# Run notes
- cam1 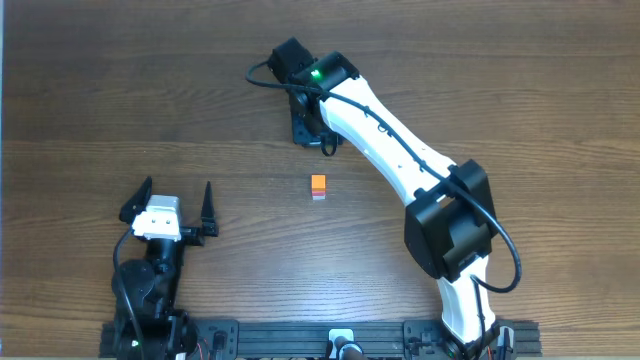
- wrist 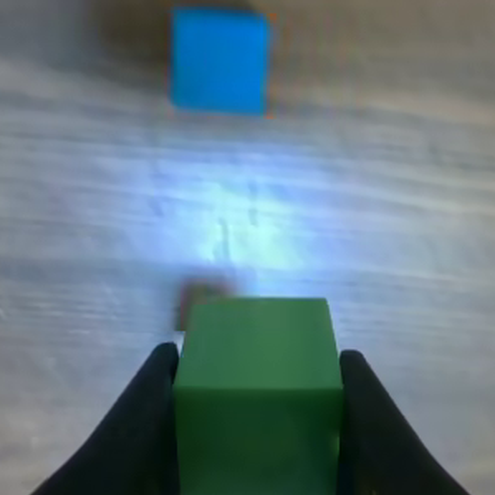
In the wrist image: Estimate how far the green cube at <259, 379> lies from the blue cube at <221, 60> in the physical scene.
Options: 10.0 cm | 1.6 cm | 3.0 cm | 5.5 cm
10.0 cm

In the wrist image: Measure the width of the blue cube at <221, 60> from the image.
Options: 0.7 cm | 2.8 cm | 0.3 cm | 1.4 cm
2.8 cm

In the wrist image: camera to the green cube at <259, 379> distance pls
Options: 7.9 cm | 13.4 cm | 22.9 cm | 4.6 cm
7.9 cm

